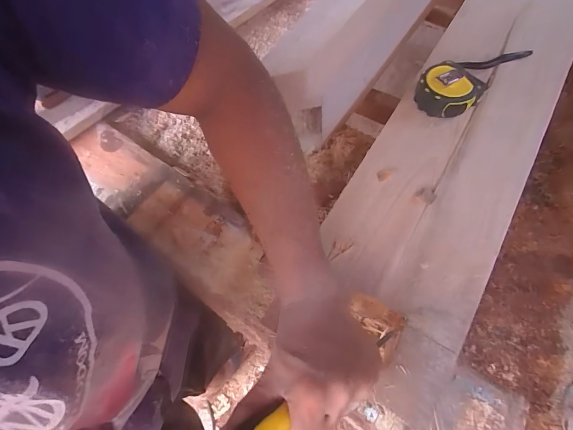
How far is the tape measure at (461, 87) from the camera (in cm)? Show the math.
Endpoints: (414, 100), (532, 51)
Physical size: about 16.9 cm
Size in the image = sqrt((532 - 414)^2 + (100 - 51)^2) = 128 px
Focal length: about 330 px
Depth = focal length * physical size / size in the image = 330 * 16.9 / 128 = 43.6 cm
